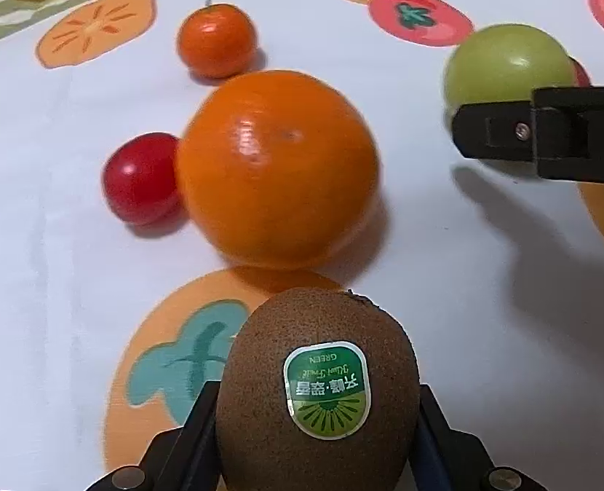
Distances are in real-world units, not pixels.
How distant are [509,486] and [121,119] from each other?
0.20 metres

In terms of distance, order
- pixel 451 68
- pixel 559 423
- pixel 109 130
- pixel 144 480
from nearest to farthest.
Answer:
pixel 144 480 → pixel 559 423 → pixel 451 68 → pixel 109 130

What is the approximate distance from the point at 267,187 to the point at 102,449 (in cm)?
9.2

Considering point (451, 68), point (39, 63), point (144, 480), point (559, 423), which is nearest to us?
point (144, 480)

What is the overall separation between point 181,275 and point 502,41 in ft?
0.47

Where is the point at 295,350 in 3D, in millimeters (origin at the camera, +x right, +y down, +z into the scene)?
(-1, 22, 91)

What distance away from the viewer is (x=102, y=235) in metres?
0.16

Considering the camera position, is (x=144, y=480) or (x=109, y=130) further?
(x=109, y=130)

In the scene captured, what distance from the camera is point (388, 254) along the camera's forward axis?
149mm

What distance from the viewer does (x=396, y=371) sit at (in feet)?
0.30

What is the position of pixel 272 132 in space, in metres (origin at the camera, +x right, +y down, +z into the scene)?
(-0.008, -0.029, 0.113)

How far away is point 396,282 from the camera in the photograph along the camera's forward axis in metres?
0.14

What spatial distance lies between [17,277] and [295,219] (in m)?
0.11

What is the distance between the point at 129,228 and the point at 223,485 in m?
0.10

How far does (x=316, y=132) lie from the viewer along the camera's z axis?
115mm

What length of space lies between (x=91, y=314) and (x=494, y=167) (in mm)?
162

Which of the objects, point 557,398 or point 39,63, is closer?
point 557,398

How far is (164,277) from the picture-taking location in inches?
5.78

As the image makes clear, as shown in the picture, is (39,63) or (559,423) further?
(39,63)

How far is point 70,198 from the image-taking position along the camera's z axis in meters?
0.17

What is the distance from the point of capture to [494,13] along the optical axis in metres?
0.23

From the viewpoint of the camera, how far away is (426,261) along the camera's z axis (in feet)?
0.48

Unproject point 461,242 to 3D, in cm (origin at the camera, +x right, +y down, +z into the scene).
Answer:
(5.6, -0.1, 15.1)
